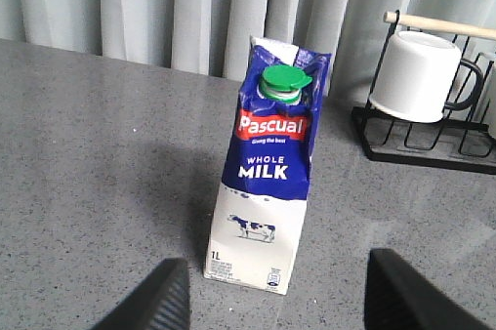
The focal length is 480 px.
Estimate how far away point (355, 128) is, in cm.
71.8
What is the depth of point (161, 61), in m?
0.800
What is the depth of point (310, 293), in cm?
43.1
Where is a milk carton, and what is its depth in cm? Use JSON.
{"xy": [266, 177], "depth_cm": 35.3}
